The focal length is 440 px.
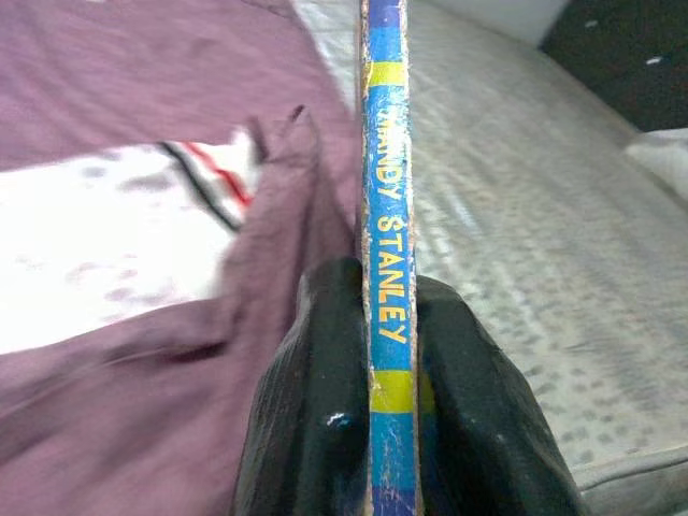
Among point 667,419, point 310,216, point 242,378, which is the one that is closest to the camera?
point 242,378

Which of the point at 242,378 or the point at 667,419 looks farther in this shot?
the point at 667,419

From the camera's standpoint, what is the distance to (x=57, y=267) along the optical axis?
0.556 feet

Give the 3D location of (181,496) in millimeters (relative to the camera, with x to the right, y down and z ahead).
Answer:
(-51, 73, 133)

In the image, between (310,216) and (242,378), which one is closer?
(242,378)

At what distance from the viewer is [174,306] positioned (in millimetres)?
179

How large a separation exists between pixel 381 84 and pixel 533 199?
0.532 metres

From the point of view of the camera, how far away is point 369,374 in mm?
64

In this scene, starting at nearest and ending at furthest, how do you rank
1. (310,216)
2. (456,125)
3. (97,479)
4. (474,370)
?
(474,370)
(97,479)
(310,216)
(456,125)

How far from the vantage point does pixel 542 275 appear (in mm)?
424

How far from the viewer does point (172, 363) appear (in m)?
0.157

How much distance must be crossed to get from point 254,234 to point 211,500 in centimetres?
12.3

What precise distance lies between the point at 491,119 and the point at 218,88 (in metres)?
0.515

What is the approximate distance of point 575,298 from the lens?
0.420 m

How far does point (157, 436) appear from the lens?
0.139 metres

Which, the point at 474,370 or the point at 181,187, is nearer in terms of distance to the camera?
the point at 474,370

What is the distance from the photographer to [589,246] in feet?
1.729

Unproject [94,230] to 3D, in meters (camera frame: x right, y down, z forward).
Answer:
(-0.111, -0.012, 0.188)

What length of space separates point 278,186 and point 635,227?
62.8cm

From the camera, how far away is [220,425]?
0.151 meters

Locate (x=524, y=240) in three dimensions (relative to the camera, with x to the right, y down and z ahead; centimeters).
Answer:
(18.4, -1.9, 46.3)

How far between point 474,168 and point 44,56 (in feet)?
1.453

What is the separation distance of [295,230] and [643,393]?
32.1cm
